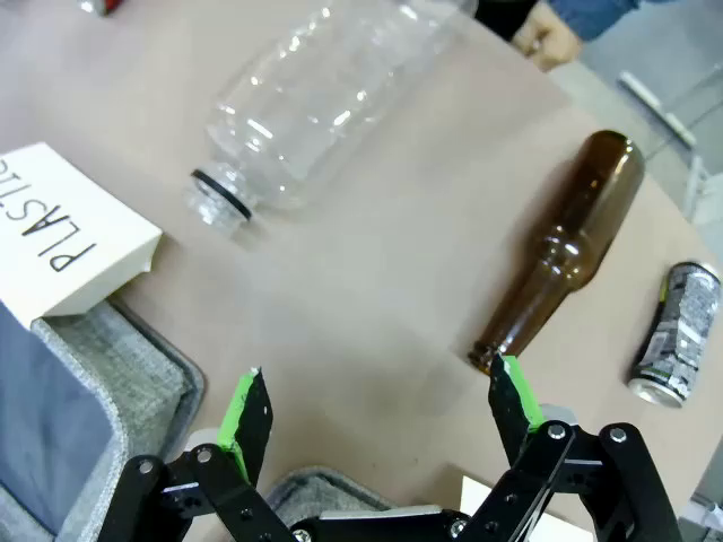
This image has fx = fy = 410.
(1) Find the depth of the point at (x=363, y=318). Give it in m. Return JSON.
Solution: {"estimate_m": 0.251}
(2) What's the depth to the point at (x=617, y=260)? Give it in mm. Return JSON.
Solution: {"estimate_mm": 278}
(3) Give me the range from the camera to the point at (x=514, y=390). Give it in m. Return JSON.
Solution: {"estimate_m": 0.116}
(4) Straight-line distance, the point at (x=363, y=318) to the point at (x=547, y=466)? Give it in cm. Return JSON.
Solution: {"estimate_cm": 17.5}
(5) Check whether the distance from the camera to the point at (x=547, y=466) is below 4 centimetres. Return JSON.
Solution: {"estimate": false}
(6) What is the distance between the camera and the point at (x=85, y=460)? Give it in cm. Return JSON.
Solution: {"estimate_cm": 21.3}
